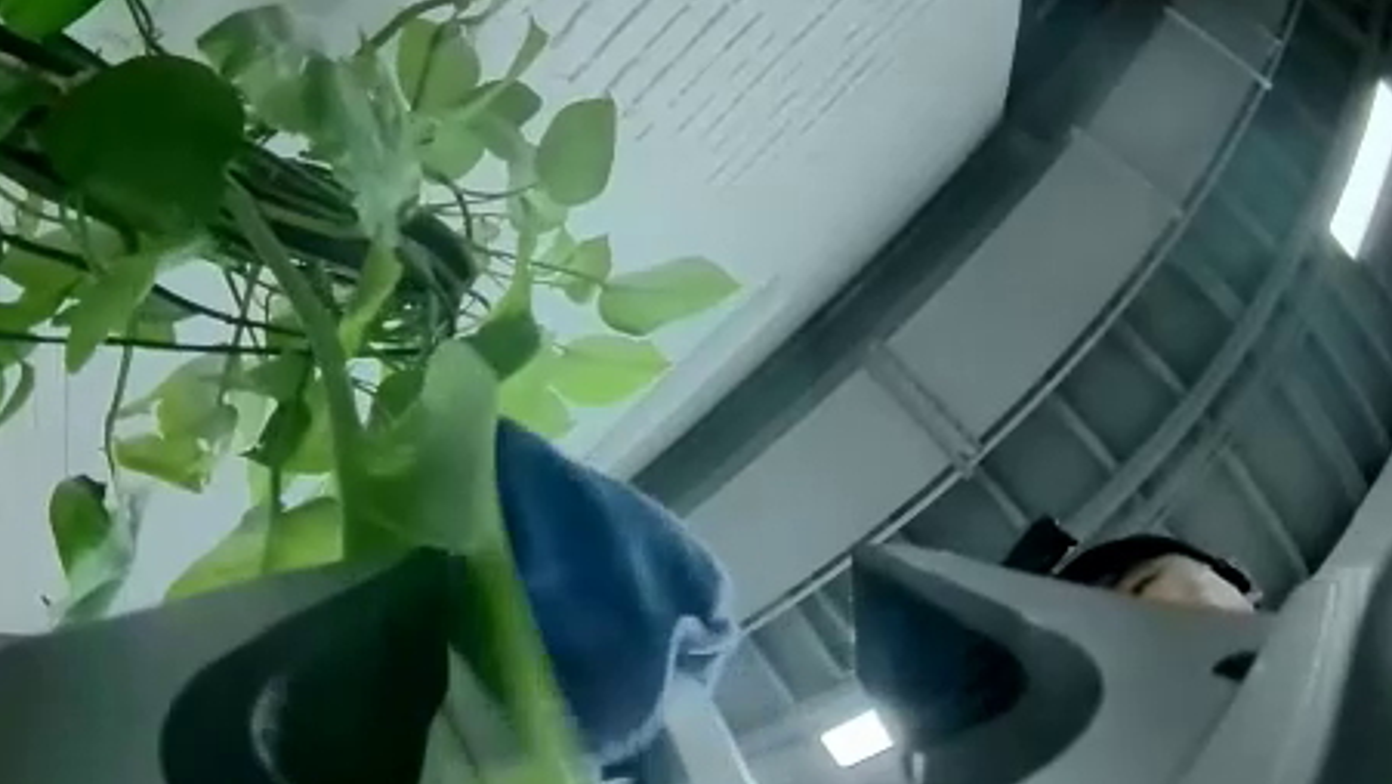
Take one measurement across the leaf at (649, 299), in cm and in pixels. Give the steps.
Physical span: about 15.6 cm
Edge pixels: (600, 314), (730, 276)
Apparent span = sqrt((730 - 600)^2 + (314 - 276)^2) = 135 px
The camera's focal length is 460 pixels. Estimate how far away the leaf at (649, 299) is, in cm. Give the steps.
Depth = focal length * physical span / apparent span = 460 * 15.6 / 135 = 53.2 cm
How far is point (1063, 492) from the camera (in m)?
1.581
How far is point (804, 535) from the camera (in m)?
1.807
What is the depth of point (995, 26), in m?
1.274
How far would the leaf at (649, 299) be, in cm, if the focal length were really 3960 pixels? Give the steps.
Depth = focal length * physical span / apparent span = 3960 * 15.6 / 135 = 457.6 cm
